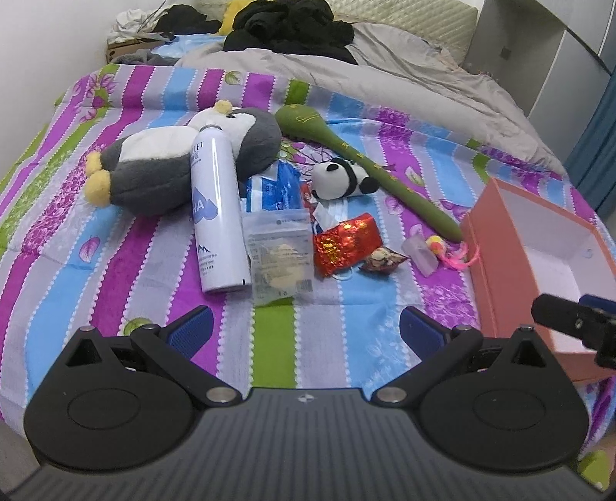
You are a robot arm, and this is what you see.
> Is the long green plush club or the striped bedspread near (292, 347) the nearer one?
the striped bedspread
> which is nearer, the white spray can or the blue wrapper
the white spray can
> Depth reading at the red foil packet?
0.370 m
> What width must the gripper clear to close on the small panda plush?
0.063 m
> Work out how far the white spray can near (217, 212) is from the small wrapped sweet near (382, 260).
0.213 m
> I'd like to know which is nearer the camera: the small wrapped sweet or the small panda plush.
the small wrapped sweet
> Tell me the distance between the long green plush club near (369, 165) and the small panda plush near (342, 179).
0.099 m
